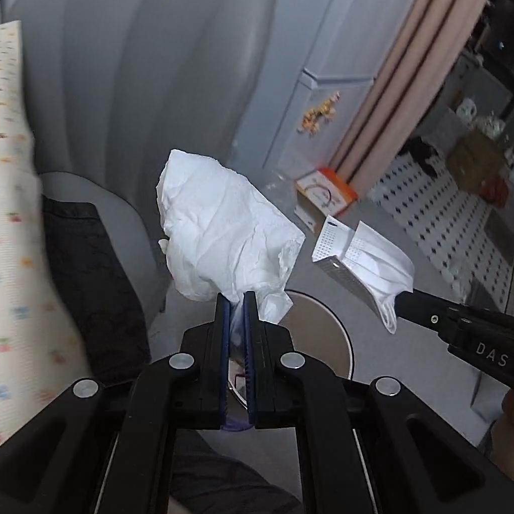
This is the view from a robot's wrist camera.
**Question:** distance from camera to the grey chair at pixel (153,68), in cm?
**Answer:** The z-distance from the camera to the grey chair at pixel (153,68) is 38.4 cm.

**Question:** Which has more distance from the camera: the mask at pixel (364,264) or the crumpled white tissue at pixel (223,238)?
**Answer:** Of the two, the crumpled white tissue at pixel (223,238) and the mask at pixel (364,264), the farther is the mask.

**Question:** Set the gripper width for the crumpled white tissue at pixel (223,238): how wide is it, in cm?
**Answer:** To grasp the crumpled white tissue at pixel (223,238), the gripper must open about 6.6 cm.

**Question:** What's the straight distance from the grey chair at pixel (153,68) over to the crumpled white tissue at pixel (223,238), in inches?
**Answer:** The 3D distance between the grey chair at pixel (153,68) and the crumpled white tissue at pixel (223,238) comes to 13.9 in.

